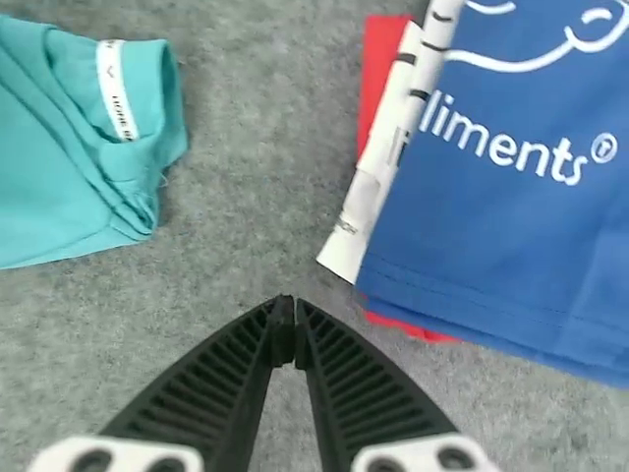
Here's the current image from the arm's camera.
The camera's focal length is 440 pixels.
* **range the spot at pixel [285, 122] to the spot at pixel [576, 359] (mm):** 179
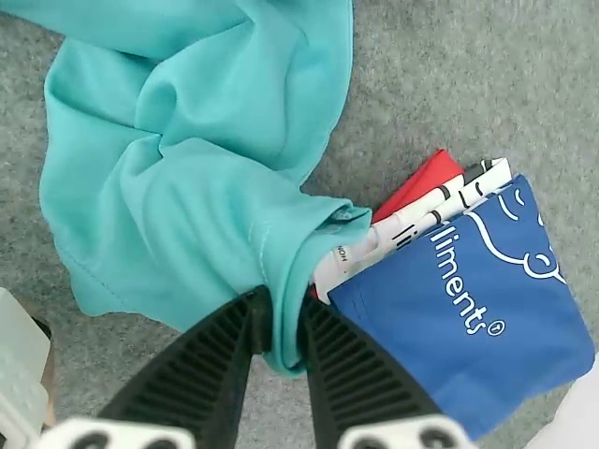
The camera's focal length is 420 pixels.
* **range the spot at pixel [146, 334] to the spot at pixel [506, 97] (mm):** 325
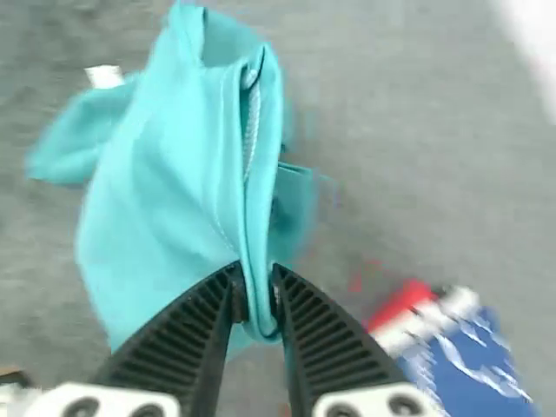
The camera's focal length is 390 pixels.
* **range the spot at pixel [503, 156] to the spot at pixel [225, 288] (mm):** 392
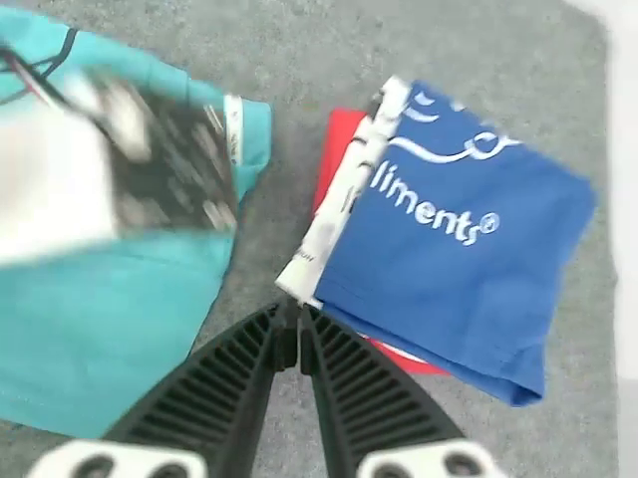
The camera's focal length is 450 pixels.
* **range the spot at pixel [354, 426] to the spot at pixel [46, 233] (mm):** 89
